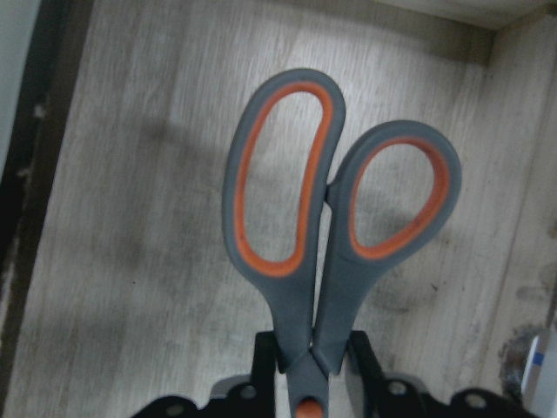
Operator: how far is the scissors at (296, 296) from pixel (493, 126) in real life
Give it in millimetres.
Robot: 135 millimetres
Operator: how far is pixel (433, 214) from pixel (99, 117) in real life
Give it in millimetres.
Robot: 158 millimetres
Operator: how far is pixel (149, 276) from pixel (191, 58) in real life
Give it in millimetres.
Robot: 110 millimetres
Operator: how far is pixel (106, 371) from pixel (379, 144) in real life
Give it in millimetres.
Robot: 177 millimetres
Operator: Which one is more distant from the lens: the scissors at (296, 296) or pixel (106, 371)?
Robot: Pixel (106, 371)
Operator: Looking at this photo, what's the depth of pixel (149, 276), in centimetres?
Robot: 20.4 centimetres
